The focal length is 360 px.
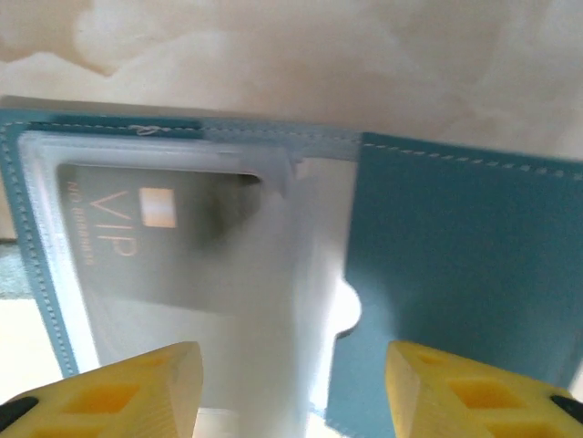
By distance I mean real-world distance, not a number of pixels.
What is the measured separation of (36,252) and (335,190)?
0.318ft

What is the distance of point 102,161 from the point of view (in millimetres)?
100

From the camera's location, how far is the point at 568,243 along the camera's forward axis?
0.303 ft

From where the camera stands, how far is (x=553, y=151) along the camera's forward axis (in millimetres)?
94

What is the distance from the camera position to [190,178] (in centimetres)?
10.0

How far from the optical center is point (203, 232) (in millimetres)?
106

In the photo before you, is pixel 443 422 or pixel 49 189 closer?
pixel 443 422

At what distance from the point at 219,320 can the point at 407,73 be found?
92 mm

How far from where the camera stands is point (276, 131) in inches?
3.75

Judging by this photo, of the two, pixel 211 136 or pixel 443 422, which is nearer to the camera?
pixel 443 422

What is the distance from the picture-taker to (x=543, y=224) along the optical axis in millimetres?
92

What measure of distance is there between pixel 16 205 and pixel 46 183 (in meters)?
0.014

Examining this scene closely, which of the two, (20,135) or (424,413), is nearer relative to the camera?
(424,413)

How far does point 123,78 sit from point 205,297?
6.7cm

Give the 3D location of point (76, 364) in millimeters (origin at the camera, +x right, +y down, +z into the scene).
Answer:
(-81, 53, 133)

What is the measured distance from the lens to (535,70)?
0.086 m

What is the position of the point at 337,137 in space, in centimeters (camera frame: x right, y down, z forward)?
(1.2, -2.3, 9.5)

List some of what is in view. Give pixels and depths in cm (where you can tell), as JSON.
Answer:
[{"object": "dark card", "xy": [156, 233], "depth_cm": 10.7}, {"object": "clear sleeve", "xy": [274, 302]}]
